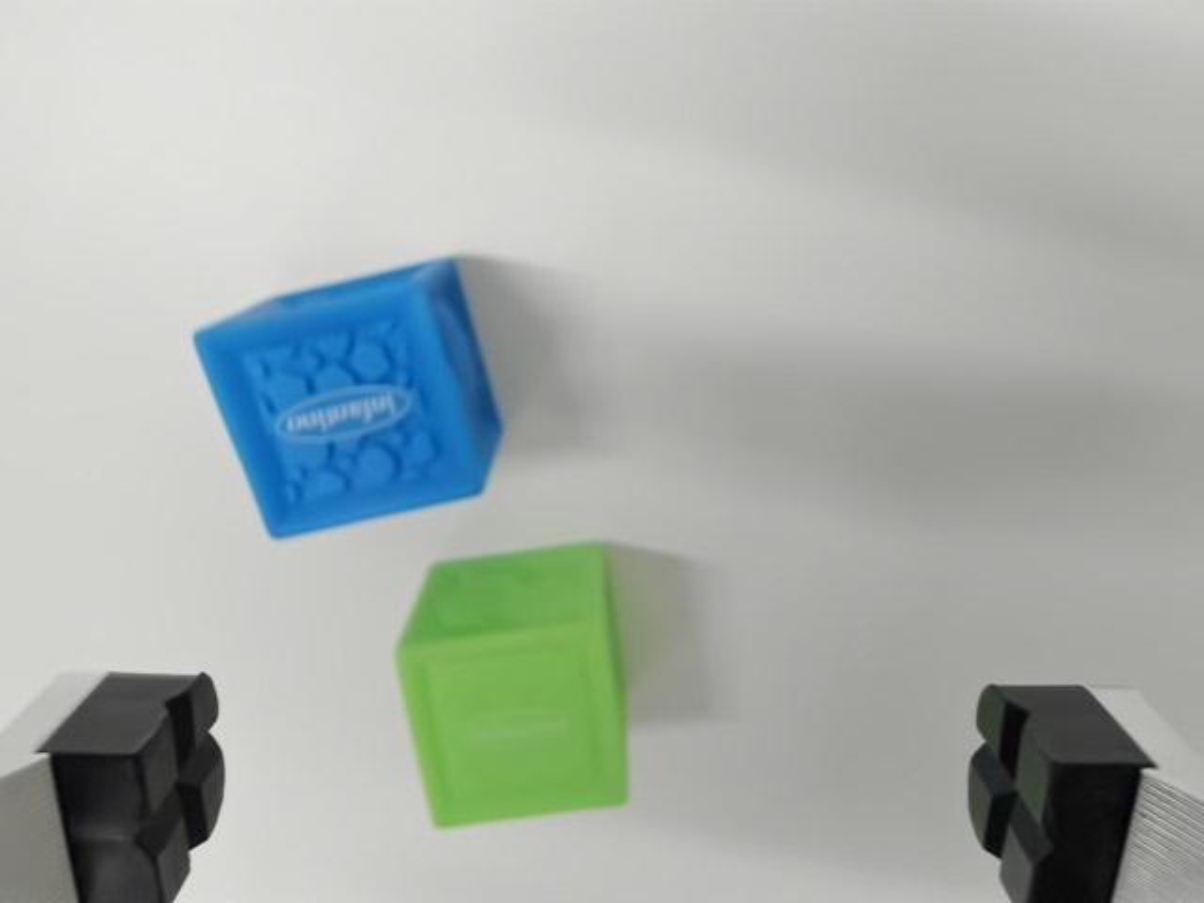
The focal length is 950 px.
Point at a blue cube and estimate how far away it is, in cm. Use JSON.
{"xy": [354, 399], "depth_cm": 22.4}
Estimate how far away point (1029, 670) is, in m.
0.305
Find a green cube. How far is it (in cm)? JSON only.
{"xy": [512, 687], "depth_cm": 24.6}
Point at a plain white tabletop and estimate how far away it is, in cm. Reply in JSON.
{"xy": [903, 285], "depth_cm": 26.8}
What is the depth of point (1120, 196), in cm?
26.1
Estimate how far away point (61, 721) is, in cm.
9.4
